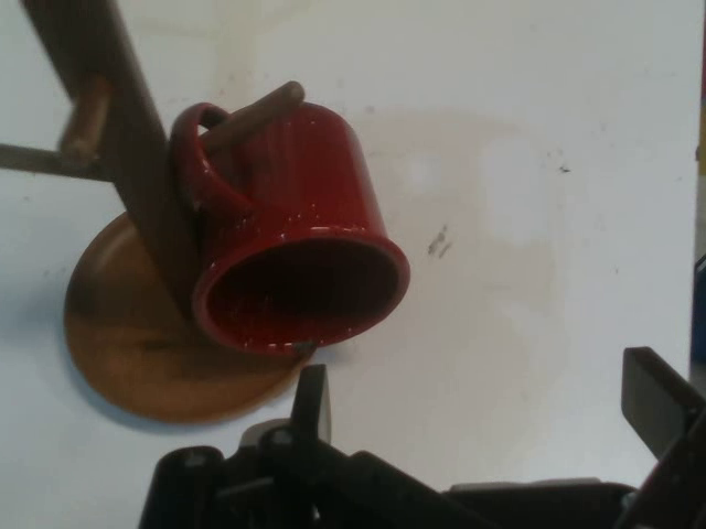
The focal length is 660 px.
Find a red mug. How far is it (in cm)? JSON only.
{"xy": [302, 270], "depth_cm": 36.3}
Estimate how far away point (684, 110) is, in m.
0.47
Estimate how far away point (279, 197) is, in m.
0.28
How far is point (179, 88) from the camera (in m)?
0.48
